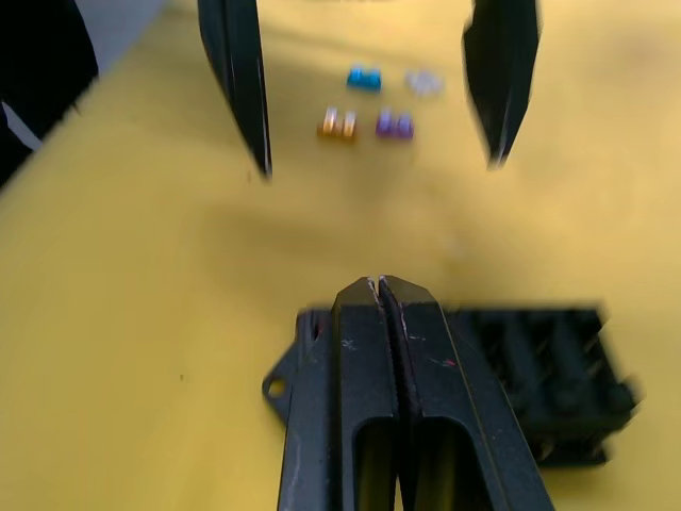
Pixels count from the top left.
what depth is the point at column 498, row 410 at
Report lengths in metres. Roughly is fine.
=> 0.06 metres from the camera.
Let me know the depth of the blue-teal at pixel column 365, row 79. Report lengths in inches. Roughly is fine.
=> I'd estimate 9 inches.
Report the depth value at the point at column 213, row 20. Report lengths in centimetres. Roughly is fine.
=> I'd estimate 11 centimetres.
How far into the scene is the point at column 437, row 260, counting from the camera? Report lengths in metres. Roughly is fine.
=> Around 0.17 metres.
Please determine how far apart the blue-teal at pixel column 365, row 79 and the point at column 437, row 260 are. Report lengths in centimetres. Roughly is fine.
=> They're about 12 centimetres apart.
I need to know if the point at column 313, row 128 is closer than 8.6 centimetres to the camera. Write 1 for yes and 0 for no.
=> 0
